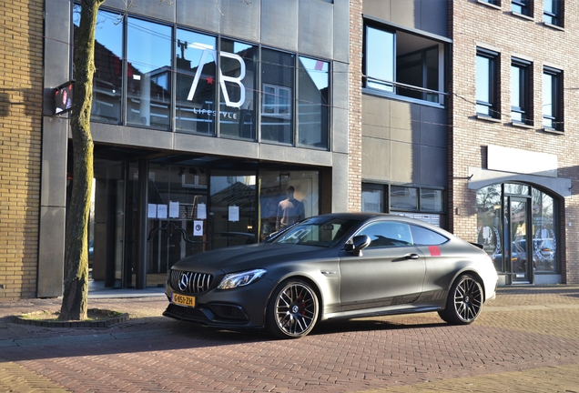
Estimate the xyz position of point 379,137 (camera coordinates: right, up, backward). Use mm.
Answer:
(2246, 1471, -17297)

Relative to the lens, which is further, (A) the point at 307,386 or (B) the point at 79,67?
(B) the point at 79,67

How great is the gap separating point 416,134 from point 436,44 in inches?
112

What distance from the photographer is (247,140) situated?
47.5 feet

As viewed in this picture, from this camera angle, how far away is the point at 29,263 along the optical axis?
11.6 metres

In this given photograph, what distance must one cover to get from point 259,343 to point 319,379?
1.92m

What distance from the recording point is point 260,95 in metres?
14.9

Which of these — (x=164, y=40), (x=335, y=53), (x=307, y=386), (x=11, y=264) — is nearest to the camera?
(x=307, y=386)

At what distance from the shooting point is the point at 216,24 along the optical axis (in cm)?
1415

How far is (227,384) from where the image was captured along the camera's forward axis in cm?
577

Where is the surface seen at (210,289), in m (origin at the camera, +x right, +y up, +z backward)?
(-0.90, -1.06, -7.87)

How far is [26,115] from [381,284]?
6683mm

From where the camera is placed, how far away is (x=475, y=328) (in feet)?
32.0

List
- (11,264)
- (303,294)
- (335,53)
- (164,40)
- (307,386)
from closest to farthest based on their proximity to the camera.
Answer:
(307,386)
(303,294)
(11,264)
(164,40)
(335,53)

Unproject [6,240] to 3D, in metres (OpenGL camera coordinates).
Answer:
(-4.64, -0.72, -11.33)

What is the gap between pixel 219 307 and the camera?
7.86 m

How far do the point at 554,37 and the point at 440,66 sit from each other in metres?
5.44

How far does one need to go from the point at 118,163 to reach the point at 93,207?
1066 mm

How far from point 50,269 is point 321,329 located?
5.21 m

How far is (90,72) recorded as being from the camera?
9.16 m

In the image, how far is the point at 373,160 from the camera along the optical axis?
56.3 feet

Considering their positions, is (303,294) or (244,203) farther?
(244,203)

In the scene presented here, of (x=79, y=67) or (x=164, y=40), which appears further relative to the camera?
(x=164, y=40)
